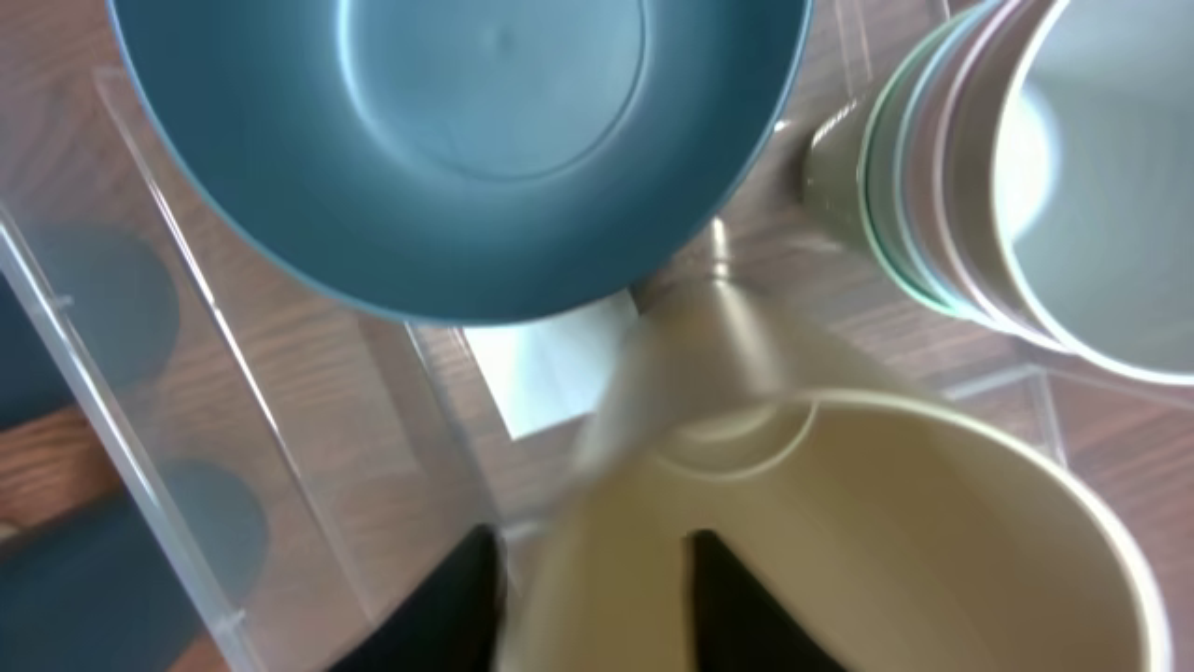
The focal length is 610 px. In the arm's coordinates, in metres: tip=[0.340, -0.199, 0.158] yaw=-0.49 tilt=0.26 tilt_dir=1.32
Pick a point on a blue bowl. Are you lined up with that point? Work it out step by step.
Blue bowl: at (471, 155)
Where the gripper would land: (621, 342)
Offset right in the picture ≈ -0.054 m
Offset up in the picture ≈ 0.071 m
Picture right, in the arm's axes = (cos(yaw), sin(yaw)) = (cos(-0.49), sin(-0.49)) = (0.882, -0.471)
Picture up, in the arm's axes = (-sin(yaw), cos(yaw)) = (0.471, 0.882)
Move = offset right * picture right + offset up * picture up = -0.054 * (0.882, -0.471) + 0.071 * (0.471, 0.882) = (-0.014, 0.088) m
Goal = tip + move = (0.340, -0.199) + (-0.014, 0.088) = (0.326, -0.111) m
Distance to move = sqrt((-0.014)^2 + 0.088^2) = 0.089 m
Lined up (within 0.02 m)? 0.089 >= 0.02, so no
